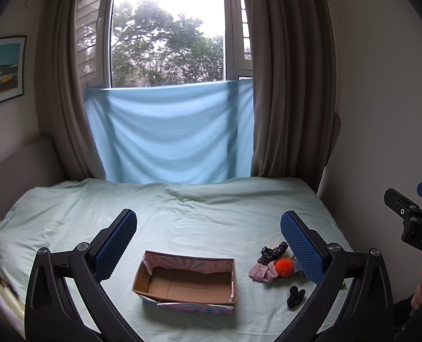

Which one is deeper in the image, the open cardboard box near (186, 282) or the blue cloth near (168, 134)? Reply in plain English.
The blue cloth is further.
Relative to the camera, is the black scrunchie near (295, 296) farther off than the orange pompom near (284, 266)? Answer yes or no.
No
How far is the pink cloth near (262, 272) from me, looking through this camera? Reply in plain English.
The camera is 49.2 centimeters from the pink cloth near (262, 272).
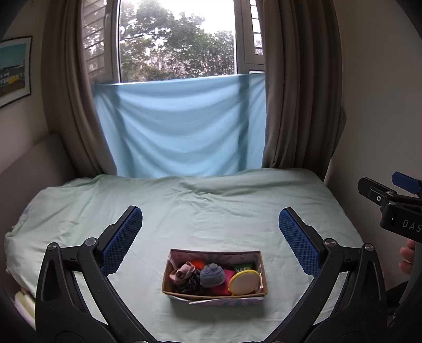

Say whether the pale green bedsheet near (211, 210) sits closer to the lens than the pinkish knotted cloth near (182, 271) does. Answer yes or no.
No
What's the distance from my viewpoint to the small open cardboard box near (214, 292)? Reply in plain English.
I'd estimate 41.0 centimeters.
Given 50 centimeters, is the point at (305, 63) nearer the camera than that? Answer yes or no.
No
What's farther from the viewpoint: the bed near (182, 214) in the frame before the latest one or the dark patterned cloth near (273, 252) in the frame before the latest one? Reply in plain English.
That would be the bed.
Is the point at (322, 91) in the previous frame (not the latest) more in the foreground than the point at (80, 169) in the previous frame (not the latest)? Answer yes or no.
Yes
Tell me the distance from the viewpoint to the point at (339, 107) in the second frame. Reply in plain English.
That's 73.2 centimeters.
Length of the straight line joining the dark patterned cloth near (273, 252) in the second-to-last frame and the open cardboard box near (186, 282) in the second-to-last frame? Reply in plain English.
It comes to 33.2 centimeters.
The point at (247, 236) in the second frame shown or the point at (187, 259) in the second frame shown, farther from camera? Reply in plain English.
The point at (247, 236) in the second frame shown is further away.
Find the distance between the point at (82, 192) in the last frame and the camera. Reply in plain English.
It's 81.8 centimeters away.
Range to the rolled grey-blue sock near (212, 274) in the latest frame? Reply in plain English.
41.0 centimeters, roughly.
